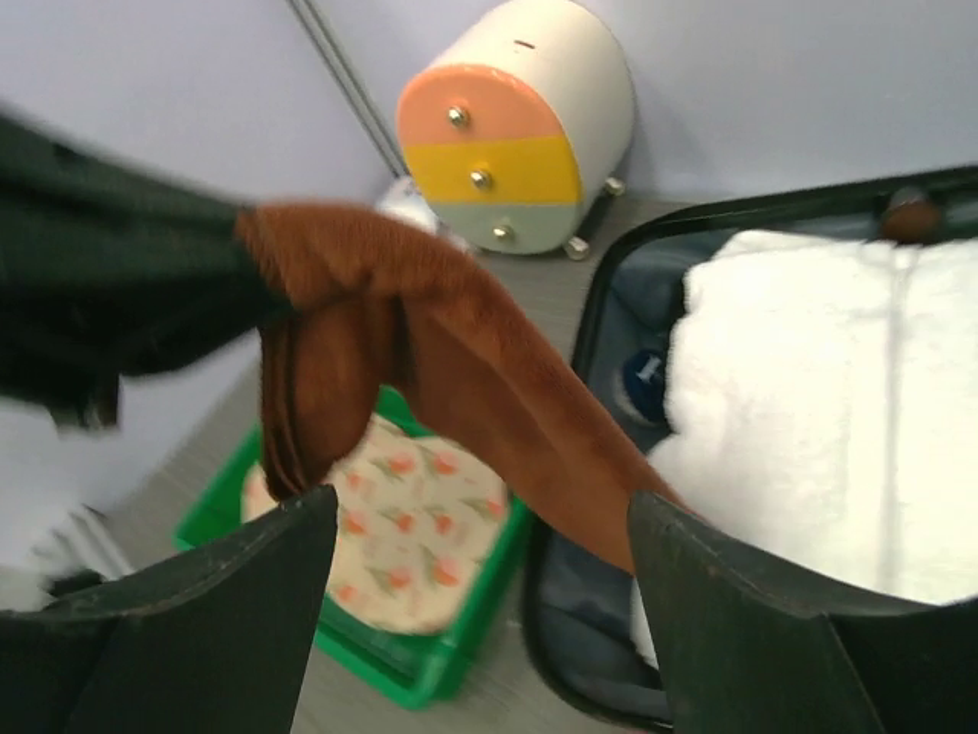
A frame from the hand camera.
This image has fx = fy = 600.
- What is the fingertip distance to the green tray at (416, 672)? [centimeters] Roughly is fine. Just the number.
= 39
- What is the projected distance from the fingertips to the white towel at (822, 390) along the approach direction? [centimeters] Roughly is fine. Just the number.
= 12
- lateral offset of the white towel at (822, 390) from the gripper fingers? [centimeters] Roughly is fine. Just the number. Positive means left.
= -19
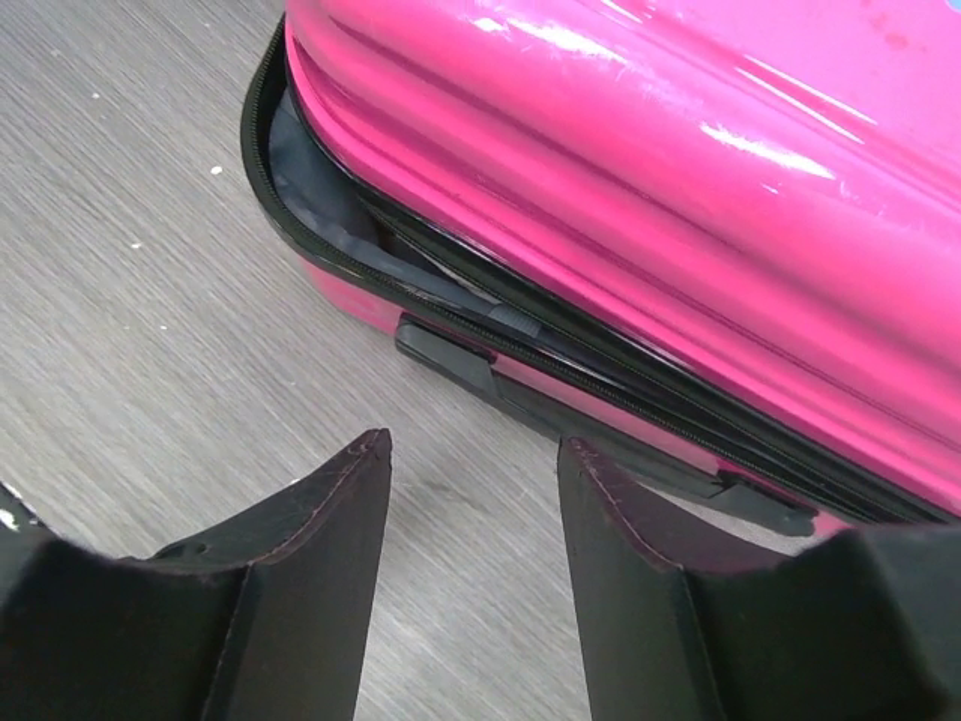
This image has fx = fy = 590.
- What is the fingertip distance to the black zip? [centimeters] Roughly is fine. Just the number.
= 11
